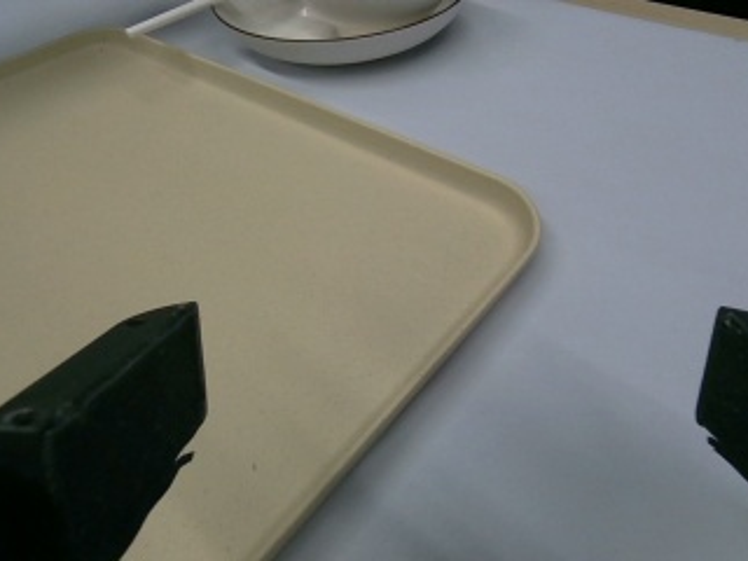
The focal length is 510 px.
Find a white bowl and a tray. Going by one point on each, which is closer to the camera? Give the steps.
White bowl: pixel (342, 47), depth ~ 30.7 cm
Tray: pixel (129, 183), depth ~ 26.2 cm
Comparison: 26.2 < 30.7
Closer to the camera: tray
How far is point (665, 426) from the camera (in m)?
0.165
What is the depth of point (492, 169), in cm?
25.8
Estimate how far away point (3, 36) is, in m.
0.413
